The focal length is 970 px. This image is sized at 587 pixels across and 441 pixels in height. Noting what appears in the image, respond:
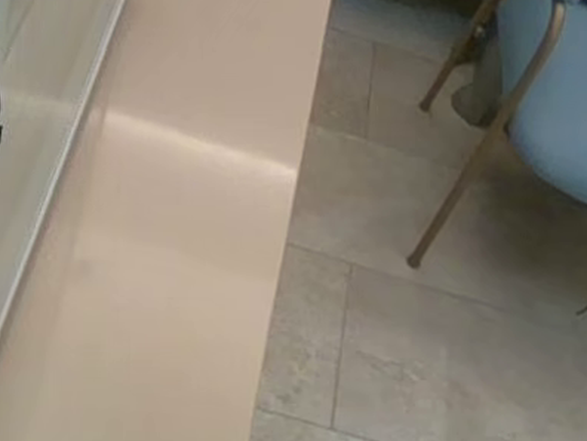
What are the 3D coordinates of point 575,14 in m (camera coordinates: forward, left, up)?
(1.736, -0.518, 0.379)

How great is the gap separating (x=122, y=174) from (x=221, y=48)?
0.394 feet

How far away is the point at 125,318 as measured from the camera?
40.3 centimetres

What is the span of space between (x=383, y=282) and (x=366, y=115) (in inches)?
16.70

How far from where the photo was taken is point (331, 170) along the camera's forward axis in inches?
74.44

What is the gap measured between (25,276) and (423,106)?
175.8cm

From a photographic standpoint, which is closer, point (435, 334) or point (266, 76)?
point (266, 76)

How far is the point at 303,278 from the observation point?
1696 mm

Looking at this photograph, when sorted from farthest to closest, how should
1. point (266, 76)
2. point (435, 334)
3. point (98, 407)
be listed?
point (435, 334) → point (266, 76) → point (98, 407)

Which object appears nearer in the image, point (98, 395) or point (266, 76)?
point (98, 395)

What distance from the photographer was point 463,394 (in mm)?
1656

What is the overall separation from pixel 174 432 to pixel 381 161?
159.6 centimetres

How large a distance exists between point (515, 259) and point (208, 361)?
157.3 cm

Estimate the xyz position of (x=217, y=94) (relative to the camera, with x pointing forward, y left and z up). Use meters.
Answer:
(0.512, 0.040, 0.068)

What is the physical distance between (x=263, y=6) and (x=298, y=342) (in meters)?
1.086

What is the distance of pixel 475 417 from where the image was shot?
64.36 inches

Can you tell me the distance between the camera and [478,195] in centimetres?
197.7

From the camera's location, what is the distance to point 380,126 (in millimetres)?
2007

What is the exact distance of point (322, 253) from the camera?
1.750 meters

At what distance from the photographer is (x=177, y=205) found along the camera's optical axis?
0.452 meters

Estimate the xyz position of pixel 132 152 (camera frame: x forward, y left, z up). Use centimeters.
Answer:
(46.6, 7.8, 3.4)

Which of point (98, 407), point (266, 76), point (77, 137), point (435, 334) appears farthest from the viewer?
point (435, 334)
